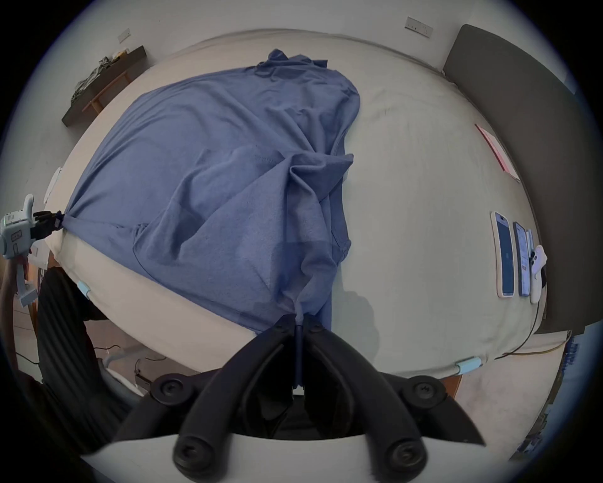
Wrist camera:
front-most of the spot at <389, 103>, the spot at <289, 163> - The spot at <289, 163>
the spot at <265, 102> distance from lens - 0.229 m
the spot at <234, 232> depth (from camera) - 0.147 m
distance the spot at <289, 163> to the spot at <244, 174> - 0.058 m
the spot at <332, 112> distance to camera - 0.220 m
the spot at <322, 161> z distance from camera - 0.159 m
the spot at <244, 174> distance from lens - 0.181 m
